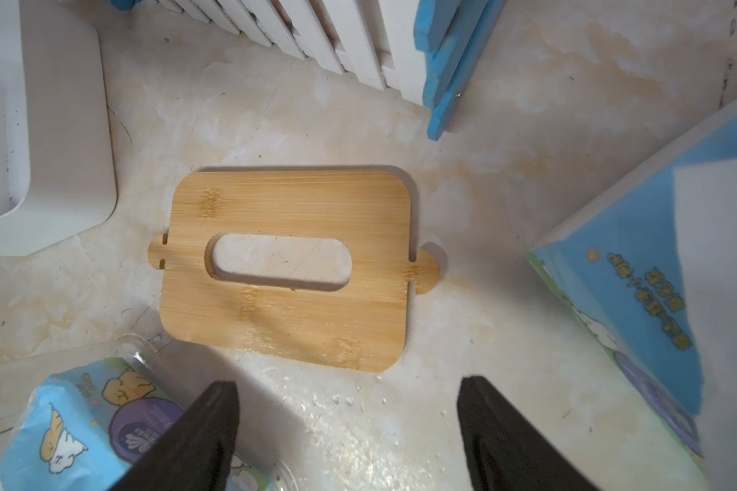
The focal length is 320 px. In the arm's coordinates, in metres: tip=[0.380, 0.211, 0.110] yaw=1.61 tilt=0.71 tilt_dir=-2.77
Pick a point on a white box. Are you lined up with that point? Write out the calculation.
White box: pixel (9, 102)
Spot straight below the gripper: (390, 349)
Gap right in the image ≈ -0.361 m
Gap up in the image ≈ 0.195 m
Image right, in the arm's axes = (cos(yaw), sin(yaw)) = (cos(1.61), sin(1.61)) = (-0.039, 0.999)
Image up, in the arm's axes = (-sin(yaw), cos(yaw)) = (-0.999, -0.039)
Move = gap right × image right + gap up × image up = -0.361 × (-0.039, 0.999) + 0.195 × (-0.999, -0.039) = (-0.181, -0.368) m
Goal = tip + move = (0.380, 0.211) + (-0.181, -0.368) = (0.199, -0.157) m
Length of the move = √((-0.181)² + (-0.368)²) = 0.410 m
Lined up (within 0.02 m)? 0.410 ≥ 0.02, so no
